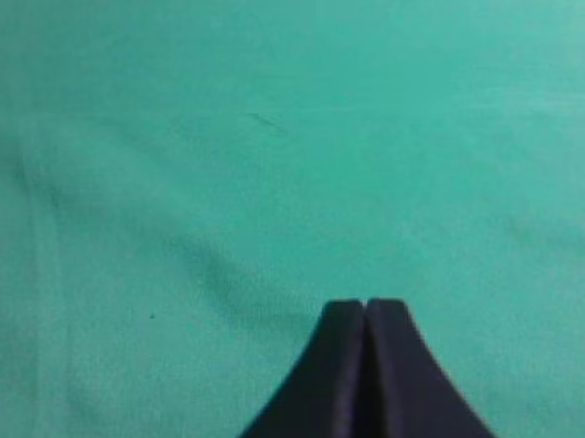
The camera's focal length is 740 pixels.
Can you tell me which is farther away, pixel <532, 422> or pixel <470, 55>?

The farther one is pixel <470, 55>.

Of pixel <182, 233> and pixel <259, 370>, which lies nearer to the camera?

I'd say pixel <259, 370>.

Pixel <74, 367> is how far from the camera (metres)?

Around 0.289 meters.

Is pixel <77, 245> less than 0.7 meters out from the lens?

yep

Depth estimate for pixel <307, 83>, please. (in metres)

Maybe 0.399 meters.

